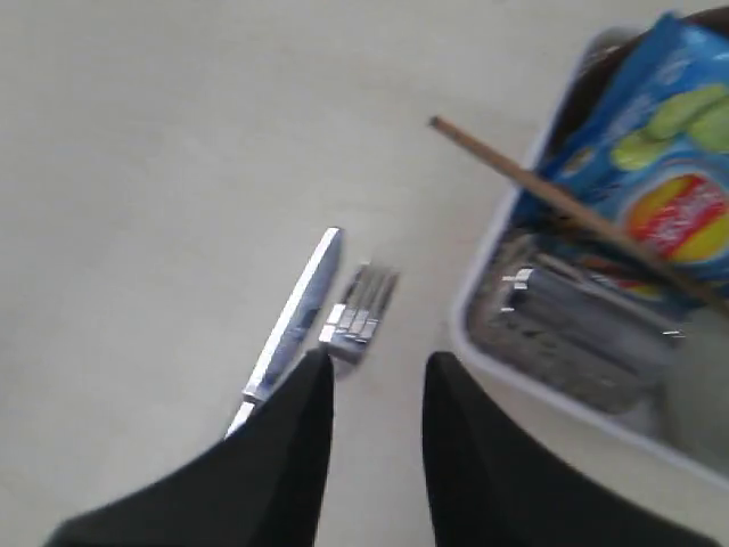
1. Is the point at (x=157, y=320) at less than 130 mm from the camera? Return a boolean.
False
2. what is distance between the point at (x=379, y=148) and the point at (x=625, y=455)
(Unit: mm) A rough figure will do.
208
3. Under 200 mm from the camera, the point at (x=394, y=225)? Return a boolean.
False
4. What's the distance from my viewpoint to the point at (x=543, y=361)? (Unit: mm) A rough figure will do.
248
5. Tell me the distance between the point at (x=394, y=225) and the point at (x=653, y=91). (Unit: mm) A rough figure will do.
144
6. Let me know the depth of the point at (x=466, y=243). (Unit: mm) A rough figure will do.
306
7. The point at (x=379, y=148) farther than the point at (x=653, y=91) by? (Unit: mm) A rough figure will do.
114
